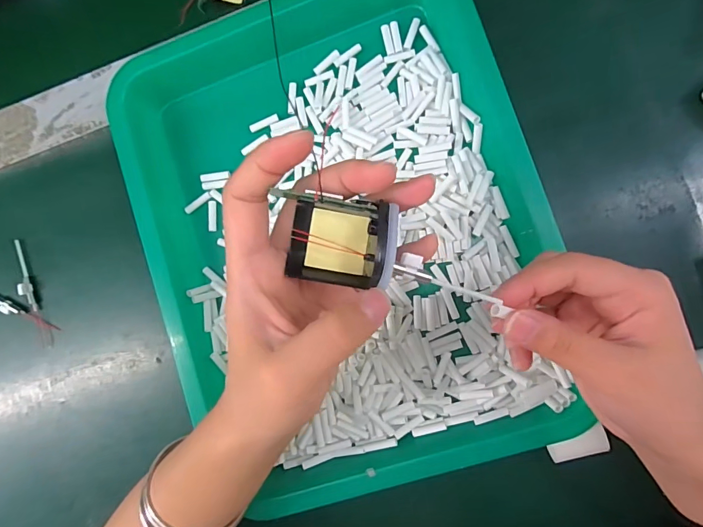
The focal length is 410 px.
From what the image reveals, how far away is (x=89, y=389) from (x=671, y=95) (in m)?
0.472

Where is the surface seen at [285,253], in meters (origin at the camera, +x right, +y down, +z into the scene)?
(-0.027, -0.004, 0.172)

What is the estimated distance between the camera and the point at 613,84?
10.68 inches

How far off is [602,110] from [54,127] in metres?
0.421

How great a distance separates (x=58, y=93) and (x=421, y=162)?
30.6 cm

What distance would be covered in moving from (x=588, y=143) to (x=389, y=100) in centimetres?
13.9

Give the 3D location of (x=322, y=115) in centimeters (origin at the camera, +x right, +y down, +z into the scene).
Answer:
(-2.1, -10.9, 29.8)

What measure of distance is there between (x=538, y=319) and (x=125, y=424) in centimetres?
30.9

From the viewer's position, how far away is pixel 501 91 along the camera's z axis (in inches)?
10.15

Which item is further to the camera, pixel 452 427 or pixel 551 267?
pixel 452 427

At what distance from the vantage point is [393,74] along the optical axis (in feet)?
0.954

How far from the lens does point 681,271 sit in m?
0.270

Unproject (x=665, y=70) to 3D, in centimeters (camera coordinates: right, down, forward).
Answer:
(21.1, -13.0, 27.0)

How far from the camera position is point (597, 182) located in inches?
10.84

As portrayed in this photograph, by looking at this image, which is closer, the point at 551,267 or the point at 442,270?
the point at 551,267

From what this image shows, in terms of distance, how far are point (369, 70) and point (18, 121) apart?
297 millimetres

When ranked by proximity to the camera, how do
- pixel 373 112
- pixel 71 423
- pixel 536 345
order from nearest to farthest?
pixel 536 345, pixel 373 112, pixel 71 423

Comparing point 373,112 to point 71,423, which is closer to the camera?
point 373,112

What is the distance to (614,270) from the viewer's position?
17.8 cm

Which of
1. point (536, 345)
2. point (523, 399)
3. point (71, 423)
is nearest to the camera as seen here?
point (536, 345)

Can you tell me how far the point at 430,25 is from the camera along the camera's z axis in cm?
28.6

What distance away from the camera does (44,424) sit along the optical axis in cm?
32.8

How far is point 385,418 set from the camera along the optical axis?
0.269m
